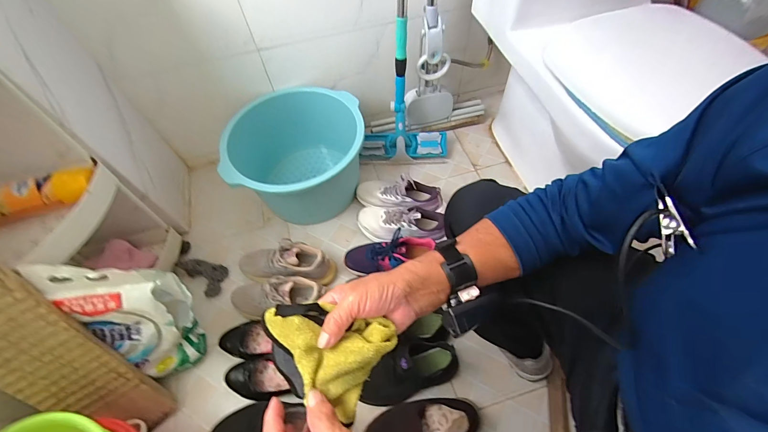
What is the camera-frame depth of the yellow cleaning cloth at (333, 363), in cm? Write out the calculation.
Edges: (264, 313), (370, 373)
Actual span parallel to the image plane ≈ 13.3 cm
Span in pixels = sqrt((370 - 264)^2 + (373 - 313)^2) = 122 px
Focal length ≈ 330 px
Distance = focal length * actual span / span in pixels = 330 * 13.3 / 122 = 36.0 cm
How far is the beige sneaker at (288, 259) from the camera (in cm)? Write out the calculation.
Edges: (239, 260), (337, 268)
Actual span parallel to the image plane ≈ 25.5 cm
Span in pixels = sqrt((337 - 239)^2 + (268 - 260)^2) = 98 px
Distance = focal length * actual span / span in pixels = 330 * 25.5 / 98 = 85.9 cm
